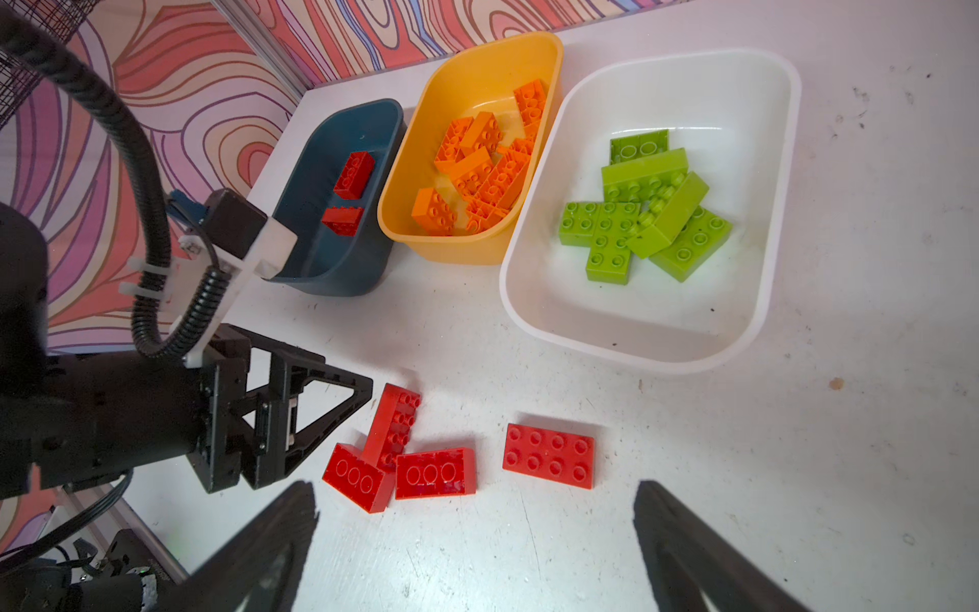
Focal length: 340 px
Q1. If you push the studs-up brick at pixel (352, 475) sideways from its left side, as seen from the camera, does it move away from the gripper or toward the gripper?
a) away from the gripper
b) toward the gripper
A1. b

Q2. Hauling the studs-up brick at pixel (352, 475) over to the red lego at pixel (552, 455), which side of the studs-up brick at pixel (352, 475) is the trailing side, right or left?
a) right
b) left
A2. b

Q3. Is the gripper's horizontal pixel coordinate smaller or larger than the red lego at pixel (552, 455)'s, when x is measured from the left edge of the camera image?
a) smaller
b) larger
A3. a

